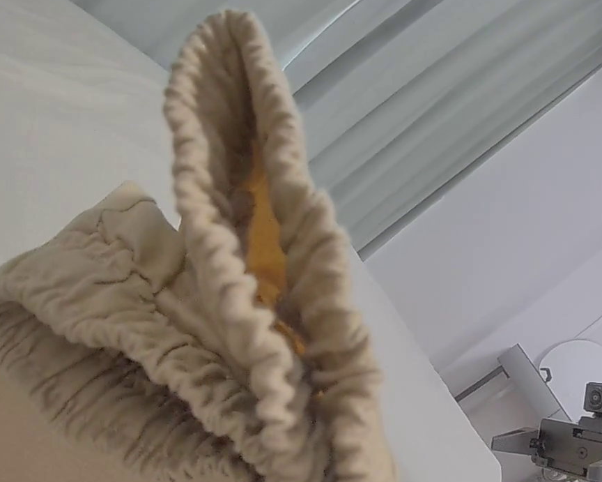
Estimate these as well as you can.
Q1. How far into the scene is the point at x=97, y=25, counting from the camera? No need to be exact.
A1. 0.8 m

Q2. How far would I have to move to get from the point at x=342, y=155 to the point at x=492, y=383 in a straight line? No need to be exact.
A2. 1.9 m

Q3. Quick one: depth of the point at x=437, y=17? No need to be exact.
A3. 1.3 m

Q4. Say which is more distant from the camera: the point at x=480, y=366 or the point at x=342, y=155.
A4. the point at x=480, y=366

